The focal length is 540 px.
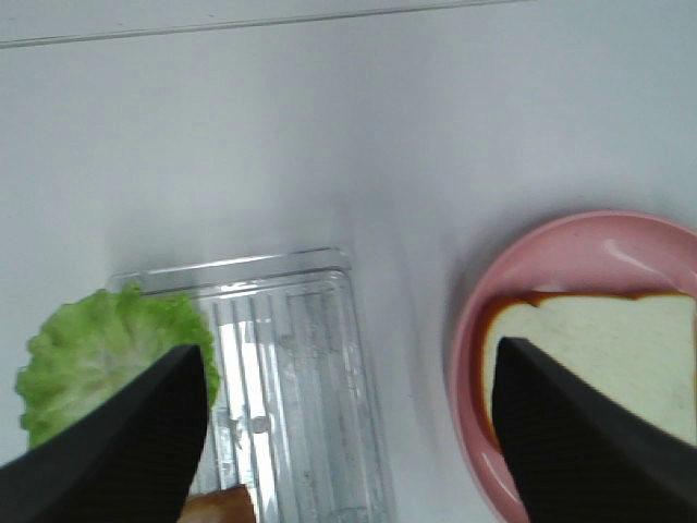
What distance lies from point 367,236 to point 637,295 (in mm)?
168

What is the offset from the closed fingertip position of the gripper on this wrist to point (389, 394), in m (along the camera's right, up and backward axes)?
(0.026, -0.065, -0.212)

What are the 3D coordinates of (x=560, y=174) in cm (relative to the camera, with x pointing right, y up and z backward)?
(13.9, 4.1, -35.2)

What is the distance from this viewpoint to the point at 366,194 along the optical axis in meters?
0.342

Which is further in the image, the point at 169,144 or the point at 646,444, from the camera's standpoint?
the point at 169,144

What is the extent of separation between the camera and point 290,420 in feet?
1.070

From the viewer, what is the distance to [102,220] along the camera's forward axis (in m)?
0.328

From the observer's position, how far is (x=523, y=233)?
347 mm

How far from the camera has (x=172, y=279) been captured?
0.329 meters

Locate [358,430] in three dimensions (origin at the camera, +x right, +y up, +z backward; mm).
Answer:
(7, -117, -328)

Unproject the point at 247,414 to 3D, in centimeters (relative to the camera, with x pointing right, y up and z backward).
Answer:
(-5.9, -10.6, -32.5)

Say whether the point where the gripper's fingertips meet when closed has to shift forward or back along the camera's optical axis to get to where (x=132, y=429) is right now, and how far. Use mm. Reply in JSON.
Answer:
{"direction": "back", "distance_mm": 37}

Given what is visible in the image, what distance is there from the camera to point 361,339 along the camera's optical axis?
334 mm

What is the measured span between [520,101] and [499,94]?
0.048 feet

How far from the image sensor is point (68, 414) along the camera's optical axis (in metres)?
0.246

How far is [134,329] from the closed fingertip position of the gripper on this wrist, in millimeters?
194

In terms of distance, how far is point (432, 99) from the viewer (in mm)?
350

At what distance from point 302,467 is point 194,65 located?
0.256 meters

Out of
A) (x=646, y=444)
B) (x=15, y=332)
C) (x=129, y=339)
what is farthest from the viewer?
(x=15, y=332)

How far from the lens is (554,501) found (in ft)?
0.304

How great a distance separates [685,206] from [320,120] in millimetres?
246

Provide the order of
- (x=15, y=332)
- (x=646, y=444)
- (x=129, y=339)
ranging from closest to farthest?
1. (x=646, y=444)
2. (x=129, y=339)
3. (x=15, y=332)

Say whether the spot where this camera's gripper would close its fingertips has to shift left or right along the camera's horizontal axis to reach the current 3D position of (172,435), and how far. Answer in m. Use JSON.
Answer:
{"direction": "left", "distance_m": 0.032}

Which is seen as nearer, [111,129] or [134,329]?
[134,329]

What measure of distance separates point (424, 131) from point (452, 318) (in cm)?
12.1

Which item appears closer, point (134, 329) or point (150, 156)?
point (134, 329)

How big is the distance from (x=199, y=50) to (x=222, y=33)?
0.018 metres
